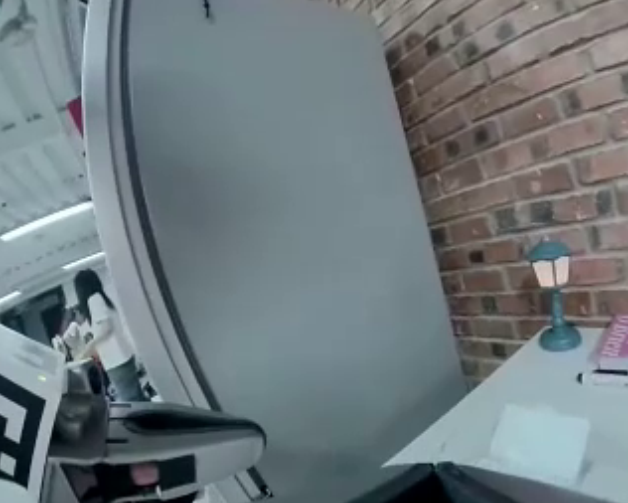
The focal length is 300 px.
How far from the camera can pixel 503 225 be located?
20.33 inches

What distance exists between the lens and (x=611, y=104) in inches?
11.97

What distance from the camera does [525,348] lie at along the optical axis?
404 mm

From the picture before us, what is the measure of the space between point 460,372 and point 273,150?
59.7cm

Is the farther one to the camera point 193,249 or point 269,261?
point 269,261

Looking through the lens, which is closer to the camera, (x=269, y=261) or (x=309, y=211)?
(x=269, y=261)

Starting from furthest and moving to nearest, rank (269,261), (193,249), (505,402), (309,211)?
(309,211)
(269,261)
(193,249)
(505,402)

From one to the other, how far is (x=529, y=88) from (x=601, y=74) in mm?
127

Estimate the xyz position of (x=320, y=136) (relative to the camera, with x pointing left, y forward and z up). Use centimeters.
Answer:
(-0.5, 53.6, 19.8)

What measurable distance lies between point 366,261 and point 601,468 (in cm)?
46.0

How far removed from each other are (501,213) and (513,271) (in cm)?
12.1

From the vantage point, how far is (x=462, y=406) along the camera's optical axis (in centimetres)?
32.9

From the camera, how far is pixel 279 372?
438 mm

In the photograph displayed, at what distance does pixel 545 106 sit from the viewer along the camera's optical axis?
1.322ft

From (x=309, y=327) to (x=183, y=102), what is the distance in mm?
376

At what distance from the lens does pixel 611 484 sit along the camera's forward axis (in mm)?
111

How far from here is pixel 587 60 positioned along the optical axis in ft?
1.062

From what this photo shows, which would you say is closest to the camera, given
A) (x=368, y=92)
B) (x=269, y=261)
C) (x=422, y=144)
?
(x=269, y=261)

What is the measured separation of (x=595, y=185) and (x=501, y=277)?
0.868 feet

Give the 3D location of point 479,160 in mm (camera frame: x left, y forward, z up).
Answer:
(-313, 541, 198)

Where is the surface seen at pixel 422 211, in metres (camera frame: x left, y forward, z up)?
(-0.221, 0.617, 0.091)

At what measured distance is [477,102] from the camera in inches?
20.53

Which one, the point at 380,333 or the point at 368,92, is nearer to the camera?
the point at 380,333
